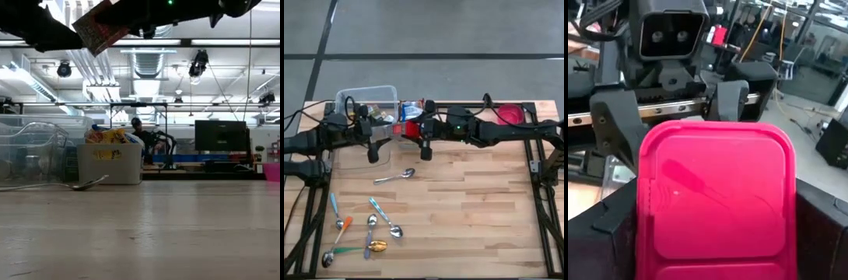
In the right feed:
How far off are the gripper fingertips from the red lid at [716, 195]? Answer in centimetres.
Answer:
I'd put it at 3.6 cm.
